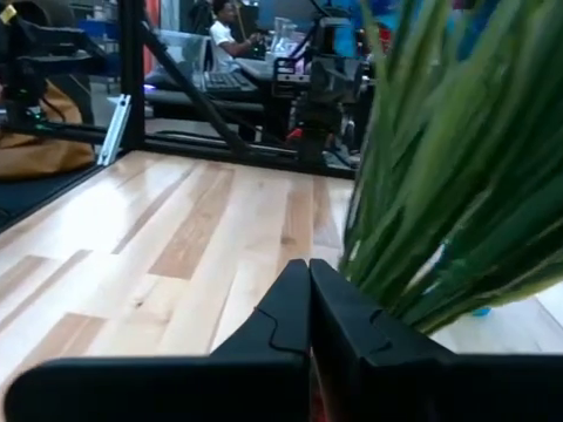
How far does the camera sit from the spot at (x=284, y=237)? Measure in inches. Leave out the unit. 19.3
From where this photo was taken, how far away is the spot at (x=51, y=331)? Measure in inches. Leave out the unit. 11.6
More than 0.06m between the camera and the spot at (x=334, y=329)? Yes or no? Yes.
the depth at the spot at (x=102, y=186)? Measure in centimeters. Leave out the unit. 55.0
